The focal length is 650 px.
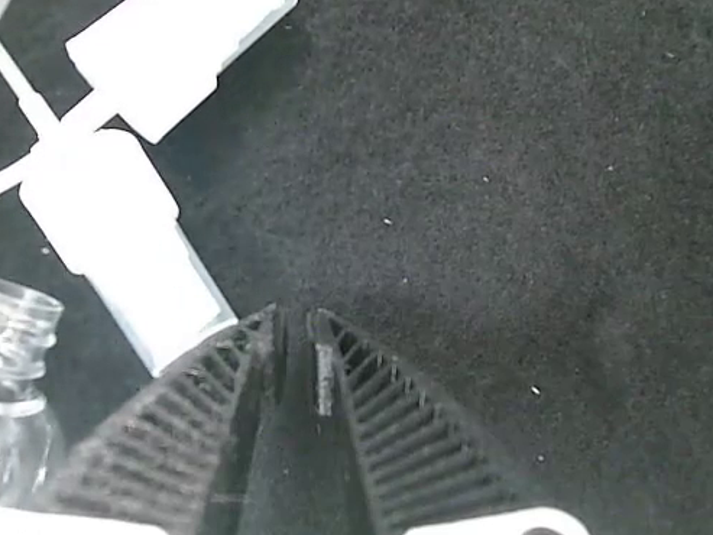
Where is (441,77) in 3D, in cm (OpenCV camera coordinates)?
(1.8, -4.1, 14.1)

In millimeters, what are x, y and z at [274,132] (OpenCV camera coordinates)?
(-17, -29, 137)

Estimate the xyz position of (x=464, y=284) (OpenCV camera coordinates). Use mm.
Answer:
(23, 4, 143)

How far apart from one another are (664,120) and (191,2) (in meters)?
0.105

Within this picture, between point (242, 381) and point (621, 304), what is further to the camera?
point (621, 304)

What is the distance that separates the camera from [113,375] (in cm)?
13.9

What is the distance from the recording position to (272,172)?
13.8 cm

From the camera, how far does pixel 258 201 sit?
138 mm

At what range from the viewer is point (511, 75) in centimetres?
14.2

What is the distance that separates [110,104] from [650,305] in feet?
0.396

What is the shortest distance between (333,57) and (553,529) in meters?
0.099

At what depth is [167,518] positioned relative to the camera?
8.2 centimetres

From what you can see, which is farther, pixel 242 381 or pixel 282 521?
pixel 282 521

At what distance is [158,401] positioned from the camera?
3.92 inches

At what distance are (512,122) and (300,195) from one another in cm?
4.9

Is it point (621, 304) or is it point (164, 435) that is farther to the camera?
point (621, 304)

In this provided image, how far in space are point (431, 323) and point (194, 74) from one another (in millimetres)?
71

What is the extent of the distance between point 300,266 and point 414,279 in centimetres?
2.5

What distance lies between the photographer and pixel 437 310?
0.142m

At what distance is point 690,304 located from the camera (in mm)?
149

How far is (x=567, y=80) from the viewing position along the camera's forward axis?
0.473ft
